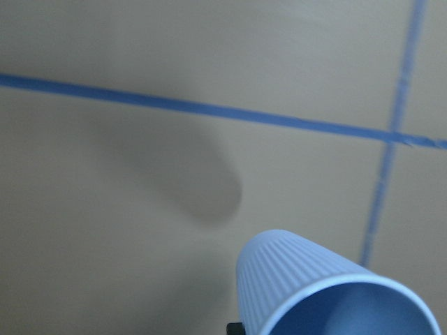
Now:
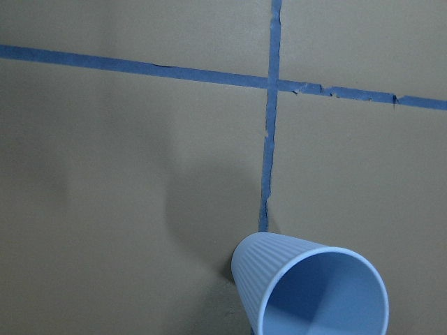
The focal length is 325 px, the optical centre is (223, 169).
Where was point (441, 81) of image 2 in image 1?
out of view
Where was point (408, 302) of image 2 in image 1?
out of view
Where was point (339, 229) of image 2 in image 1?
out of view
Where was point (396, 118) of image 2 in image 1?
out of view
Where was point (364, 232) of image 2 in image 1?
out of view
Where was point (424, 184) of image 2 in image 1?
out of view
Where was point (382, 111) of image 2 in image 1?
out of view
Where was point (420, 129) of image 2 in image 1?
out of view
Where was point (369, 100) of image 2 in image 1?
out of view
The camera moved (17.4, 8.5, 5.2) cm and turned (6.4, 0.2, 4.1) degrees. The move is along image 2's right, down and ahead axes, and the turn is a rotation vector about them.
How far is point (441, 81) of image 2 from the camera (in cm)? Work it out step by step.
Same point in image 1: out of view, so can't triangulate
Depth ≈ 33.0 cm
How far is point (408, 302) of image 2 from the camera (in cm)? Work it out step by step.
Same point in image 1: out of view, so can't triangulate
Depth ≈ 32.5 cm
